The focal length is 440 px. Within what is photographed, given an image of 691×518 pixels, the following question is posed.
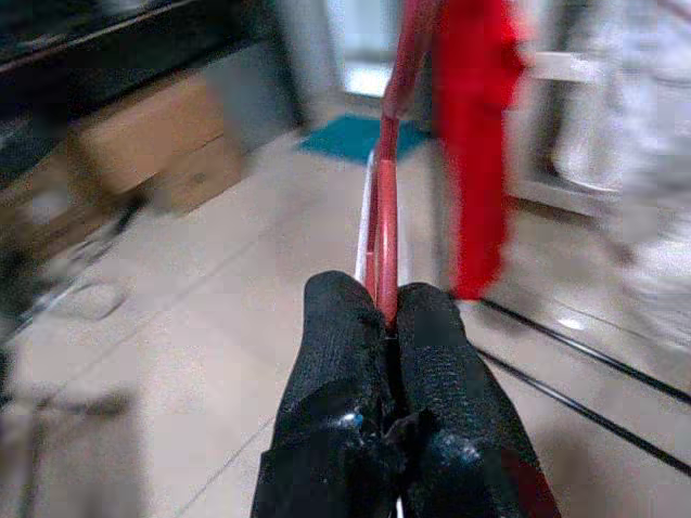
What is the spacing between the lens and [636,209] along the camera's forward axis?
54.4 cm

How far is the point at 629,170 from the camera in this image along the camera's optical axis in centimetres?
59.3

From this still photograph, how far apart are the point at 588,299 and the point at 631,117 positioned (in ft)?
2.00

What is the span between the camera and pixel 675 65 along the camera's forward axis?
49.2 centimetres

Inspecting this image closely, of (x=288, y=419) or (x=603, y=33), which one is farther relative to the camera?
(x=603, y=33)

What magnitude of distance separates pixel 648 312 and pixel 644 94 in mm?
285

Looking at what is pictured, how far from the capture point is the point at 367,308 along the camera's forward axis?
78 millimetres

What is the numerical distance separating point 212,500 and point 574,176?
89.1cm

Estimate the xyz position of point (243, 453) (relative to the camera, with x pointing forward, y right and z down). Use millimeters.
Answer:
(946, -220, 420)

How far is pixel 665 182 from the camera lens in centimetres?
48.6

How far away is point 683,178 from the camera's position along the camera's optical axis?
1.555 ft

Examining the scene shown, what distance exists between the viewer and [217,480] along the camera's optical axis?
0.92m

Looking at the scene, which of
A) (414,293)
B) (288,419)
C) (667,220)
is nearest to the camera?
(288,419)

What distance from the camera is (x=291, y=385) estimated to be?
66 mm

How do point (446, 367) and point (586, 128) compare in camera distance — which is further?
point (586, 128)

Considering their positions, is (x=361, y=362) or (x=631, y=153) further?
(x=631, y=153)

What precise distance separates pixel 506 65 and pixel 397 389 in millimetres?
570

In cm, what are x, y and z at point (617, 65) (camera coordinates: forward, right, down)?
(57.8, 36.3, -25.8)

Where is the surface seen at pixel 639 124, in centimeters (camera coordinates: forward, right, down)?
(56.7, 38.4, -17.7)

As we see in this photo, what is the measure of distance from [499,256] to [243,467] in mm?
679

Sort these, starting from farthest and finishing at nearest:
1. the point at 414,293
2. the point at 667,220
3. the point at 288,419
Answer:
the point at 667,220 → the point at 414,293 → the point at 288,419

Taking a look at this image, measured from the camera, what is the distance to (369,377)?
0.06 meters
